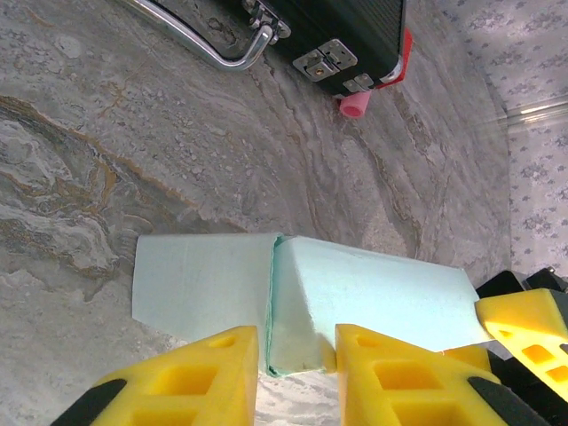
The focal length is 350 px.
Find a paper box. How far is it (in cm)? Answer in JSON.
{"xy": [373, 297], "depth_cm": 12.3}
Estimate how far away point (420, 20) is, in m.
0.450
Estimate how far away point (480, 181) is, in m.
0.572
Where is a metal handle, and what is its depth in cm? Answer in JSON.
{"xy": [201, 43], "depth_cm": 19.8}
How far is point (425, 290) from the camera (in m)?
0.156
